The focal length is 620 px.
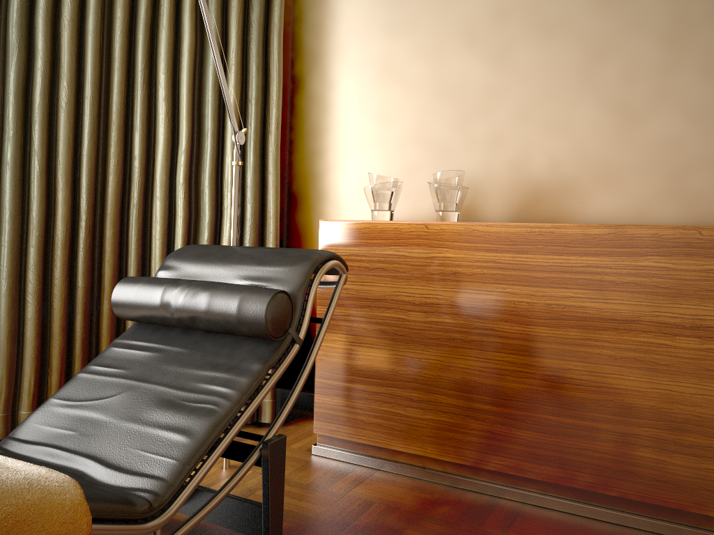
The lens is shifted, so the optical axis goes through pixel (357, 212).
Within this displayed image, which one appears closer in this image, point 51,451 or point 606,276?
point 51,451

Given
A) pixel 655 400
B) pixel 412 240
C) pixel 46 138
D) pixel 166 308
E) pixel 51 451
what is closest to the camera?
pixel 51 451

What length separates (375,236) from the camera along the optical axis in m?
2.25

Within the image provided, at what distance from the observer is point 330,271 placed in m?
1.92

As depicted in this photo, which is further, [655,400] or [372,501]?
[372,501]

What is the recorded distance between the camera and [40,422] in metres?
1.52

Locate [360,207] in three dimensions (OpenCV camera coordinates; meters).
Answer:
(0.01, -0.02, 2.78)

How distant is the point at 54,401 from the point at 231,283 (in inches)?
21.2

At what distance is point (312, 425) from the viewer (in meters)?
2.69

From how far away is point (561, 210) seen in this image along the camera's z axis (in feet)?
7.76

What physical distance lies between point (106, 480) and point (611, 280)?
1.46 metres

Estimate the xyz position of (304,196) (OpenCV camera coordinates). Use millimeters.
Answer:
(-250, -73, 2924)

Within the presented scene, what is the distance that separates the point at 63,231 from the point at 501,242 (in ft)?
5.65

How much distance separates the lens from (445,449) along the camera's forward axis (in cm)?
209

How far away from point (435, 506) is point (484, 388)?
0.40 m

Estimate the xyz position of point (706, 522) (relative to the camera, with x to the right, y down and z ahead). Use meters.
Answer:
(0.99, 0.88, 1.75)

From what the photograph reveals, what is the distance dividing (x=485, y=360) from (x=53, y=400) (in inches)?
50.8

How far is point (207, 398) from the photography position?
1463mm

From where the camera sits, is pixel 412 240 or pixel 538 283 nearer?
pixel 538 283

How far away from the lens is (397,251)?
2.20 m

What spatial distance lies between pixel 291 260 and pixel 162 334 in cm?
43

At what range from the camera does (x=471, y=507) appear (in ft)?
6.33

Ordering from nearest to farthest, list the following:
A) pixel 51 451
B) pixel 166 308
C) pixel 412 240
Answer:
pixel 51 451 → pixel 166 308 → pixel 412 240
